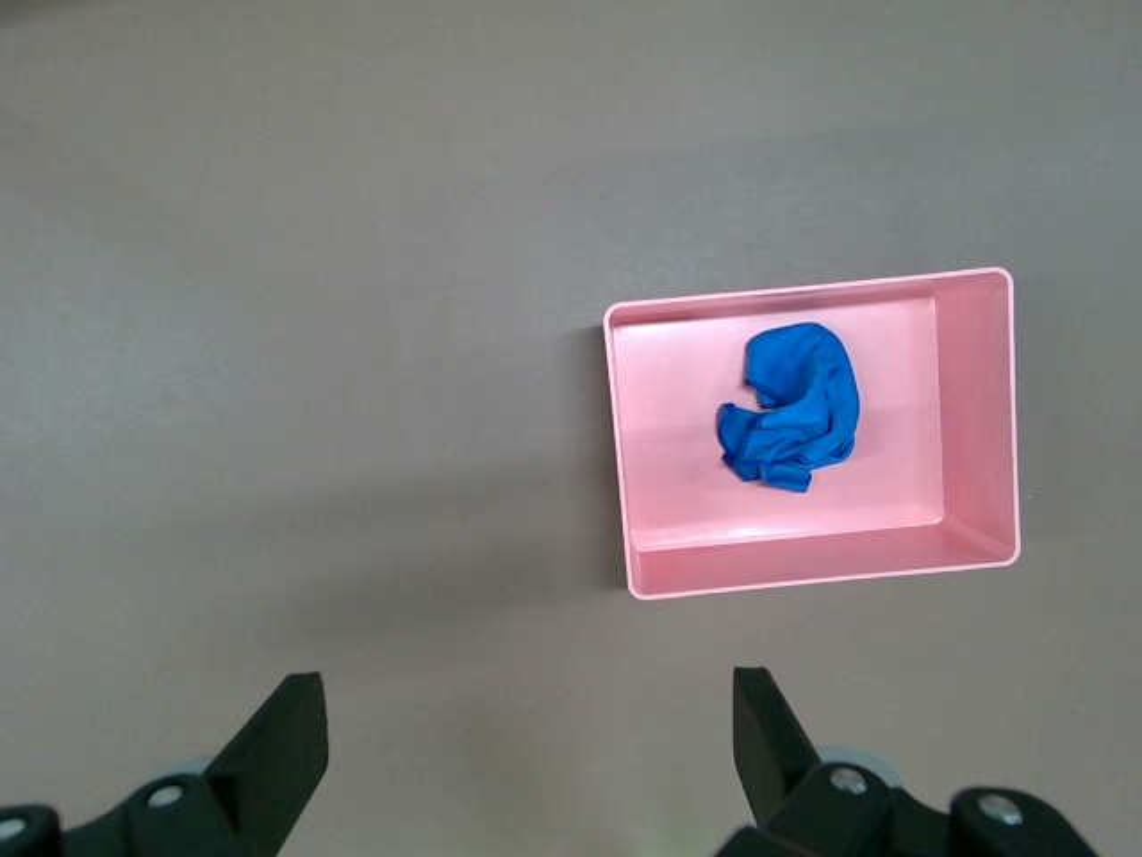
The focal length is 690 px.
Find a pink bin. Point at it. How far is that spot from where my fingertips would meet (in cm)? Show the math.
Where the fingertips would meet: at (529, 682), depth ≈ 16.4 cm
Pink bin: at (803, 572), depth ≈ 58.6 cm
Forward = object depth - fingertip depth = 58.6 - 16.4 = 42.2 cm
Right of the fingertips ≈ 20.5 cm
Down from the fingertips ≈ 6.0 cm
Distance = √(forward² + right² + down²) = √(42.2² + 20.5² + 6.0²) = 47.3 cm
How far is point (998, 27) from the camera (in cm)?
60.0
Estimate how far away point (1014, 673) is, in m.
0.667
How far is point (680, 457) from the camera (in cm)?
64.8
